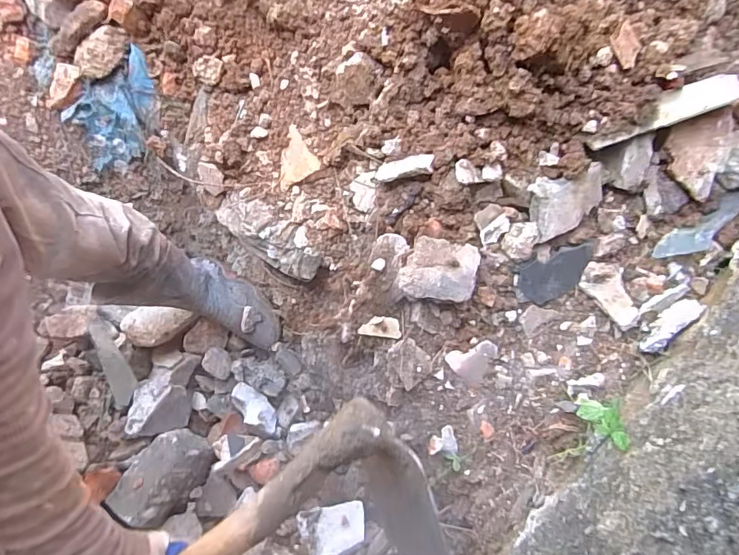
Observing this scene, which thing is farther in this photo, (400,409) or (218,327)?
(218,327)

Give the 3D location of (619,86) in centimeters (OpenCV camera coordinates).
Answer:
(36.2, -27.6, 68.6)

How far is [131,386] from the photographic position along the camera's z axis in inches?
38.38

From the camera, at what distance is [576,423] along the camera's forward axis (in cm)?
64.8

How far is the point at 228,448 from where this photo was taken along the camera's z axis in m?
0.940

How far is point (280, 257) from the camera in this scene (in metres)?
0.855

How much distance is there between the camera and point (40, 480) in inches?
13.91

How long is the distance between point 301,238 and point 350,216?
10.6 centimetres

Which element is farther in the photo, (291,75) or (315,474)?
(291,75)

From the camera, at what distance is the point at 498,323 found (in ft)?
2.465

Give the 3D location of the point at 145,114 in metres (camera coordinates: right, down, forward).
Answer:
(-0.439, -0.320, 0.930)

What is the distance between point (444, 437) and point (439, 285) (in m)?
0.244

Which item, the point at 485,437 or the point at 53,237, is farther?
the point at 485,437

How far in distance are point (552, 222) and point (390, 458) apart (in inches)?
16.26

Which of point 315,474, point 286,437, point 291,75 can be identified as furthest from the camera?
point 286,437

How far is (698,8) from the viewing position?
766 mm

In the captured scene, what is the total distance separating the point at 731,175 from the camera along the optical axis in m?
0.707

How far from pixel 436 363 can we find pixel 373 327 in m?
0.117

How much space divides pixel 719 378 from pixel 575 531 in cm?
21.9

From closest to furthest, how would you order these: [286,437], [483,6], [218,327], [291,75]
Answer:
[483,6]
[291,75]
[286,437]
[218,327]

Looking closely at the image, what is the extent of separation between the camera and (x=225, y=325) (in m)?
1.005

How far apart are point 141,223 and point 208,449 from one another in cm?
47.7

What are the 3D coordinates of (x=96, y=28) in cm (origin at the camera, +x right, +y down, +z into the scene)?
(-52.6, -47.8, 91.2)
